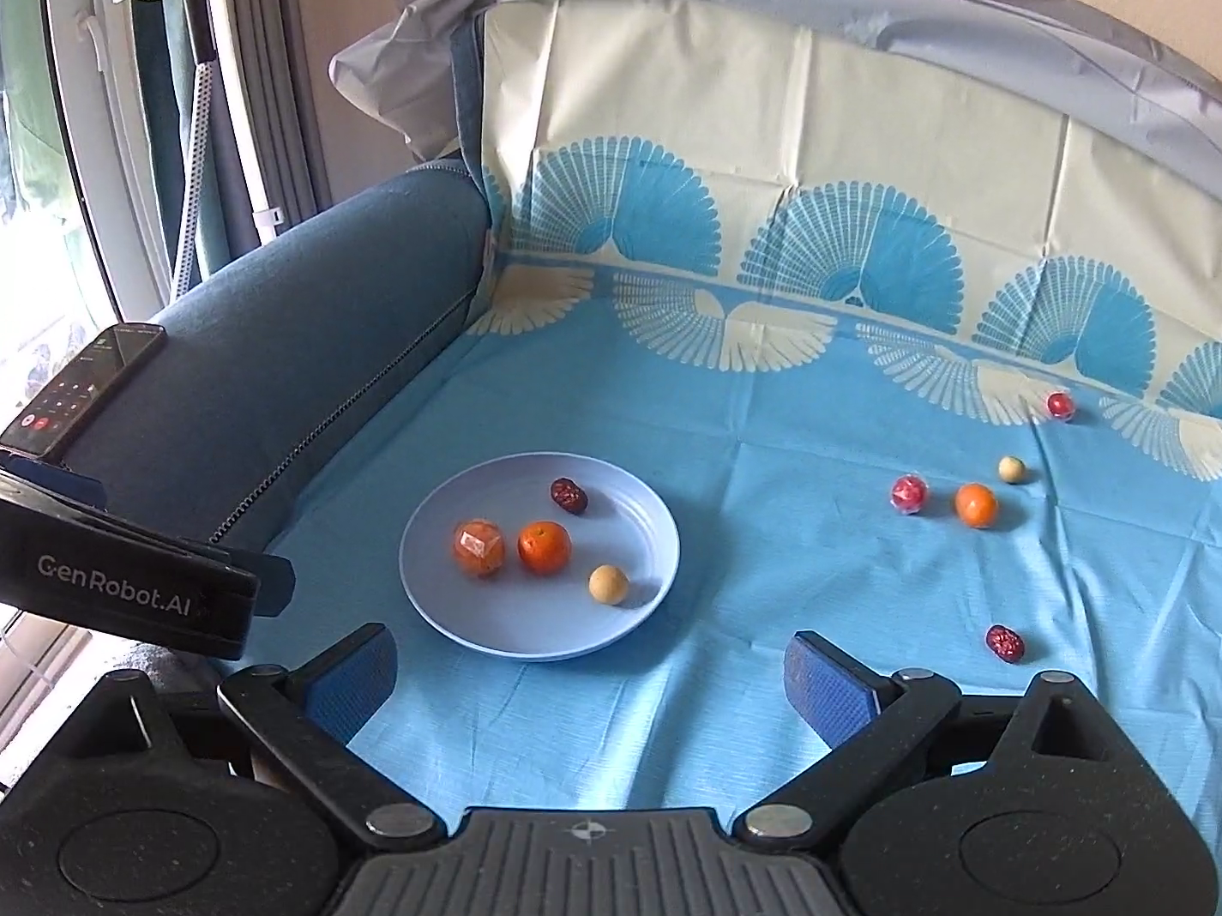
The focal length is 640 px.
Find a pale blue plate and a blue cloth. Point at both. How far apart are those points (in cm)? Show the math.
Pale blue plate: at (522, 615), depth ≈ 41.2 cm
Blue cloth: at (1133, 573), depth ≈ 40.3 cm
Gap across the image ≈ 51.1 cm
Depth gap = 41.2 - 40.3 = 0.9 cm
Total distance = √(gap across the image² + depth gap²) = √(51.1² + 0.9²) = 51.1 cm
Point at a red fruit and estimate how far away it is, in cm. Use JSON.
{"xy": [1004, 642], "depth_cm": 35.8}
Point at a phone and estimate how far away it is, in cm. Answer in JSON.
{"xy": [61, 410], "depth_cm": 33.2}
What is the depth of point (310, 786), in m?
0.06
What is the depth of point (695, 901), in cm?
4.7
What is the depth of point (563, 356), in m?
0.66
